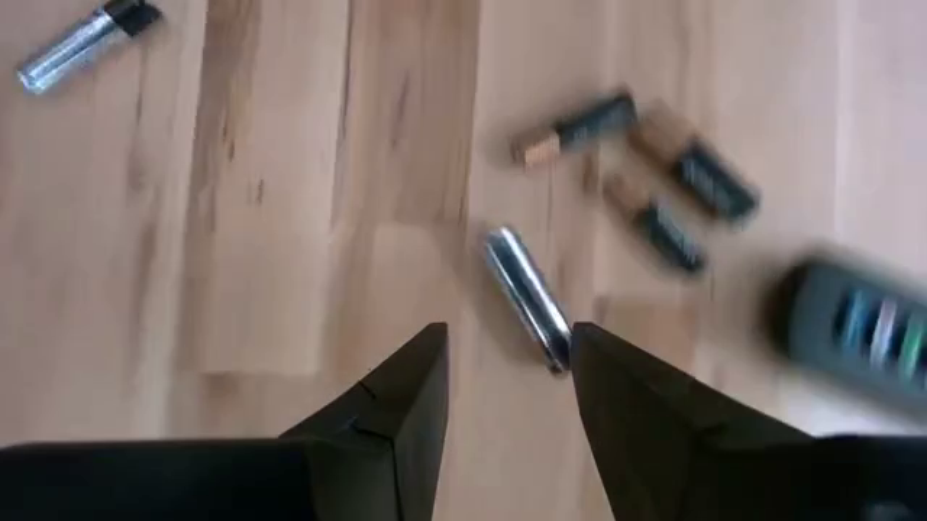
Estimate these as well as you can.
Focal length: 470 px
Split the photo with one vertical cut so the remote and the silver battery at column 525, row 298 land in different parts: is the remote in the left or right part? right
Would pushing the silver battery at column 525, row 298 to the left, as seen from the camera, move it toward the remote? no
